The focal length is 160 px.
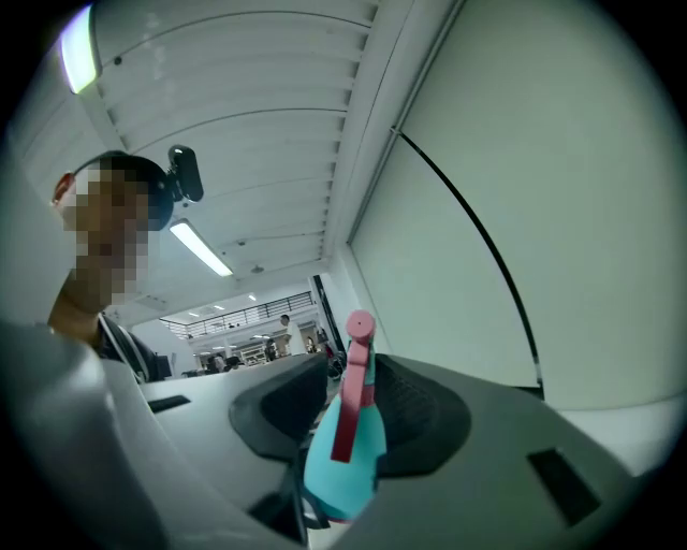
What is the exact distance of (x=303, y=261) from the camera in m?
3.321

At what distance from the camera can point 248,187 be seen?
138.6cm

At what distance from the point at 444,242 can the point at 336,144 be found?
1.344m

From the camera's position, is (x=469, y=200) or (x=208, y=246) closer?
(x=469, y=200)

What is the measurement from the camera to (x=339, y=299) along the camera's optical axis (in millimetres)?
3315

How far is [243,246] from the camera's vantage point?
2.155 meters

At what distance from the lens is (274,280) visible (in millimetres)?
3153

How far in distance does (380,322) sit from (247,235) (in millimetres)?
2274

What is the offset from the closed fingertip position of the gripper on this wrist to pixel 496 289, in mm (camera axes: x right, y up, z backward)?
(881, -31, -646)

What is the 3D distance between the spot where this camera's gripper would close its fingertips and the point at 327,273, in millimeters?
3534

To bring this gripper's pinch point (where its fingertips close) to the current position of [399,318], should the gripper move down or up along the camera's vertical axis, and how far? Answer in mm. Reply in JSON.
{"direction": "down", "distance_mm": 460}

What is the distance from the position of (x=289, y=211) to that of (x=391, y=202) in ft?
4.203

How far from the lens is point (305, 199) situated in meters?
1.853

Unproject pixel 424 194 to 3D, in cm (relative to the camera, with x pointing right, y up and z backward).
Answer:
(56.1, 58.9, -105.0)

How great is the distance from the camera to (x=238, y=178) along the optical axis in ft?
4.089

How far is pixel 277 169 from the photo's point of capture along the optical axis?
1.346 m

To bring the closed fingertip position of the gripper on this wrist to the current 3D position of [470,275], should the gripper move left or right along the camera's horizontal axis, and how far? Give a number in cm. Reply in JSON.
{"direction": "right", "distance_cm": 80.1}

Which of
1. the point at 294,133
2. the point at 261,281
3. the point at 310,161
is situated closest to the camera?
the point at 294,133

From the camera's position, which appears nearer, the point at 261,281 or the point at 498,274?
the point at 498,274

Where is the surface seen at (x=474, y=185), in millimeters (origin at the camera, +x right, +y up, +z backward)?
(713, 505, -699)

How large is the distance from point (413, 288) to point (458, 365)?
80.8 cm

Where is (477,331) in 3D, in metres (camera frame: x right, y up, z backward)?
(0.907, -0.395, -0.924)

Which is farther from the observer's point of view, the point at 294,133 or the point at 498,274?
the point at 294,133

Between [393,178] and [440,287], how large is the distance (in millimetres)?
1005

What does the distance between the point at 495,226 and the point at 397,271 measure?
1023 mm

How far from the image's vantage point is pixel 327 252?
2986mm

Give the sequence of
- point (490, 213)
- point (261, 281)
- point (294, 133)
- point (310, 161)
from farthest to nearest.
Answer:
point (261, 281) > point (310, 161) > point (294, 133) > point (490, 213)
